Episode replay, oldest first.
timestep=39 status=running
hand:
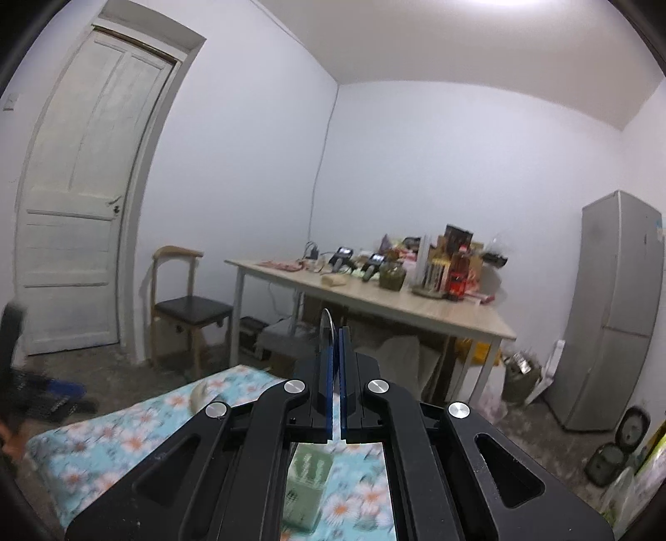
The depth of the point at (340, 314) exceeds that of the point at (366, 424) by 6.3 ft.
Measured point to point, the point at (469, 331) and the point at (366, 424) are 2.4 ft apart.
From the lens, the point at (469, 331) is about 2.2 ft away.
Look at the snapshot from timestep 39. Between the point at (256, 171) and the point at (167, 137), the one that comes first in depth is the point at (167, 137).
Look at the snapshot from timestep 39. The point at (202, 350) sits 5.1 ft from the camera.
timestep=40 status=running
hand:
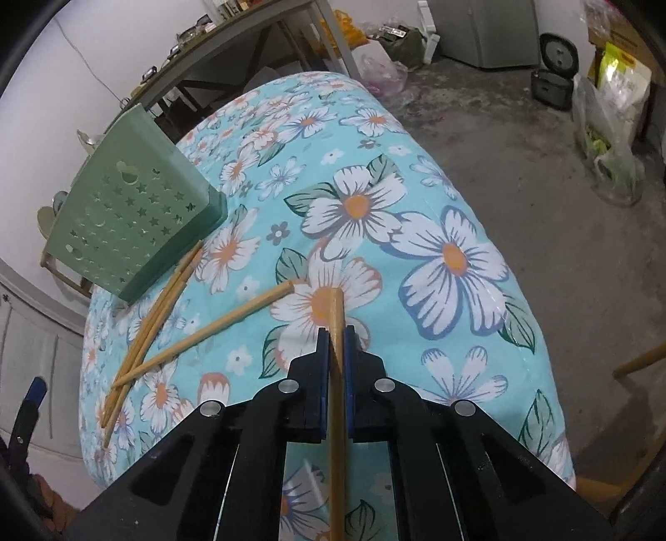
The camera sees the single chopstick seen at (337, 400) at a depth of 0.3 ft.
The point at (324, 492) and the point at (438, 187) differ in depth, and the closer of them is the point at (324, 492).
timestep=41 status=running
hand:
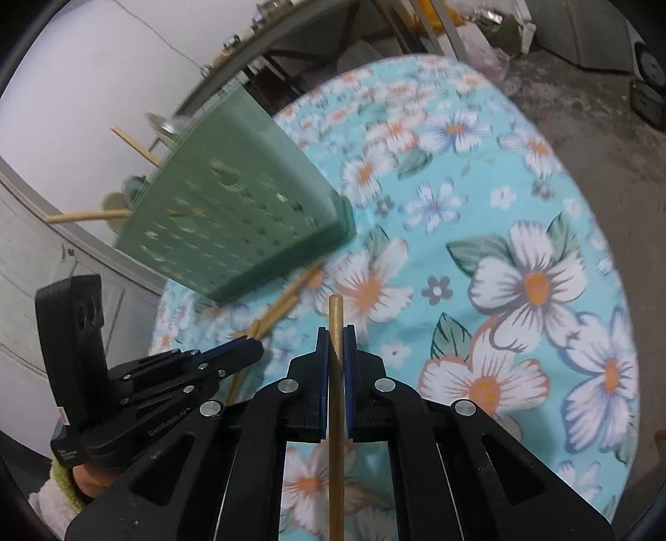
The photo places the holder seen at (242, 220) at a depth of 0.6 ft.
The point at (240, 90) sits 0.4 ft from the camera.
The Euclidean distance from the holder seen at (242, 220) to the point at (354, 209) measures 0.3 ft.
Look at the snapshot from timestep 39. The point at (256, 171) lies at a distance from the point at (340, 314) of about 4.2 ft.
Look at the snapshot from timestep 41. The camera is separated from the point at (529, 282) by 0.3 ft.
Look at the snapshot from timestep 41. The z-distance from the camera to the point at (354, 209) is 0.7 ft.
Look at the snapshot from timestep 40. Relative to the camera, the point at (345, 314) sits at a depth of 0.4 ft.
